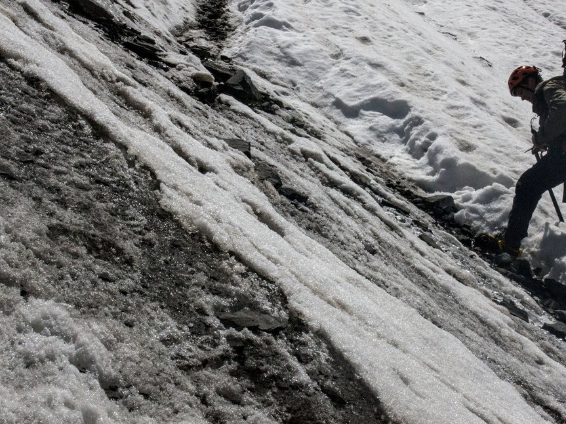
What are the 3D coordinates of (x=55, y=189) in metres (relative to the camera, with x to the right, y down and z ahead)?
(-1.29, -0.13, 2.81)

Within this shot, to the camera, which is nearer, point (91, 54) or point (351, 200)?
point (91, 54)

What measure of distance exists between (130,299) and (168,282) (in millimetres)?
255

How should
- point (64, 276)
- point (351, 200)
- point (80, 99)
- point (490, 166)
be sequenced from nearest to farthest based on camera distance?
point (64, 276) < point (80, 99) < point (351, 200) < point (490, 166)

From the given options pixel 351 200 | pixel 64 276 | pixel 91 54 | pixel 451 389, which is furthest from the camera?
pixel 351 200

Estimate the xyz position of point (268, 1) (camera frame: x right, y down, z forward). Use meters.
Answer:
(-0.31, -4.61, 10.69)

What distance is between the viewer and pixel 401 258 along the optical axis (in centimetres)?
513

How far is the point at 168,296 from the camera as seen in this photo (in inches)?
101

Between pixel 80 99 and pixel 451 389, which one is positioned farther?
pixel 80 99

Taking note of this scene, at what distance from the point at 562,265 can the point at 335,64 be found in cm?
553

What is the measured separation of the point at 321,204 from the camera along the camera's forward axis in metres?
5.02

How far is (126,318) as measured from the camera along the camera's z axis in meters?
2.33

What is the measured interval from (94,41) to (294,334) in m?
4.22

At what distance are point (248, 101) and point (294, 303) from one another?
447 cm

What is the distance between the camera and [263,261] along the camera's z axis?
3061mm

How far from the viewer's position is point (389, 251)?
5.08m

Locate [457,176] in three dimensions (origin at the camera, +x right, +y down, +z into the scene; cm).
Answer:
(271, -55, 748)

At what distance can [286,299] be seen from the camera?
285cm

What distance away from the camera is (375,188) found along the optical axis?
6537 millimetres

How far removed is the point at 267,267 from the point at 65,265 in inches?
45.3

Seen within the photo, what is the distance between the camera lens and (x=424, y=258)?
5.42m

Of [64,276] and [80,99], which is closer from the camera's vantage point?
[64,276]

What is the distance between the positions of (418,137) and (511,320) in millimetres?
3860
